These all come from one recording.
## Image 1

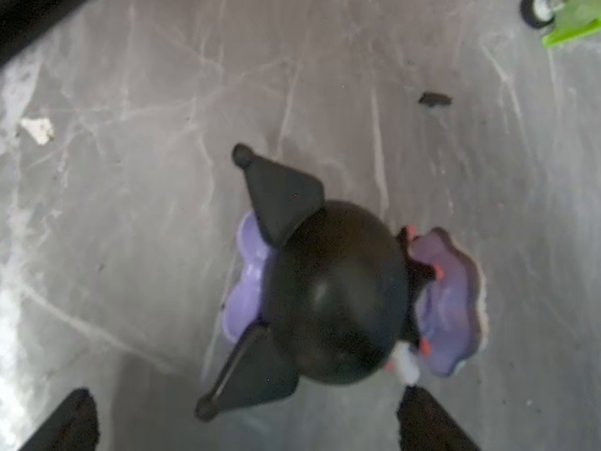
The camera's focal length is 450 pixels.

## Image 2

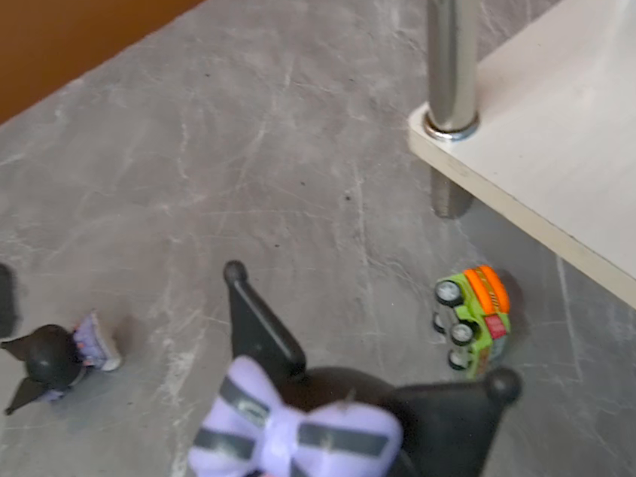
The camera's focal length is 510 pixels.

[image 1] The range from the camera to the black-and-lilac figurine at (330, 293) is 9.8 cm.
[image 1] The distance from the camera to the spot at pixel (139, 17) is 10.9 cm.
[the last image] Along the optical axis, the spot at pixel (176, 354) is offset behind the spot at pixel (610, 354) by 5.5 cm.
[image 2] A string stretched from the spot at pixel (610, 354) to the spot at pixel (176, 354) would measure 24.0 cm.
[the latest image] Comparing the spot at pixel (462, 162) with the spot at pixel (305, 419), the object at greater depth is the spot at pixel (462, 162).
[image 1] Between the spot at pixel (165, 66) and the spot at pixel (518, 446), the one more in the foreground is the spot at pixel (165, 66).
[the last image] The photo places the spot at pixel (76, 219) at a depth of 39.5 cm.
